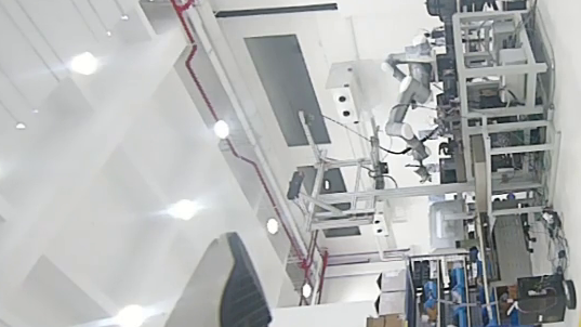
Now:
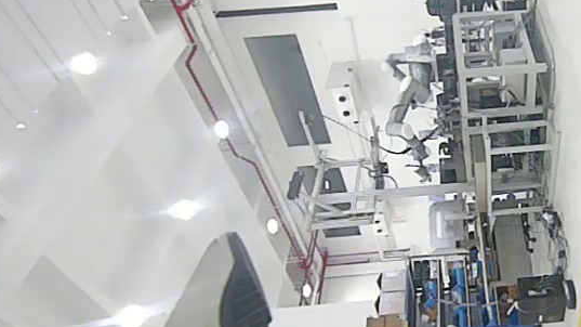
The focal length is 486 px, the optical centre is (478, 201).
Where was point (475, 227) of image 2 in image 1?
[475, 227]
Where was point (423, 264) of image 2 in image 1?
[423, 264]
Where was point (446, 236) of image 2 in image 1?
[446, 236]
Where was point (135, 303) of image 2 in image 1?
[135, 303]
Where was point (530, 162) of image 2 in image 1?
[530, 162]
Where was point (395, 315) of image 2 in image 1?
[395, 315]
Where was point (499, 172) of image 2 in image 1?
[499, 172]
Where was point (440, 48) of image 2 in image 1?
[440, 48]
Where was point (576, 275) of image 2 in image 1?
[576, 275]
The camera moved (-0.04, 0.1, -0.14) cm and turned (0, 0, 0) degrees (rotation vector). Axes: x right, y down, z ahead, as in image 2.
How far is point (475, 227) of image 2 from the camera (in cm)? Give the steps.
In image 1: (475, 227)
Lens distortion: small
Without the rotation = (475, 227) rotated by (0, 0, 0) degrees = (475, 227)
Parallax in x = 475 - 475 = 0 px, too small to triangulate
Estimated depth ~ 486.7 cm
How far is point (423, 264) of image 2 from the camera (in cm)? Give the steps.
In image 1: (423, 264)
Lens distortion: small
Without the rotation = (423, 264) rotated by (0, 0, 0) degrees = (423, 264)
Parallax in x = 423 - 423 = 0 px, too small to triangulate
Estimated depth ~ 662.3 cm
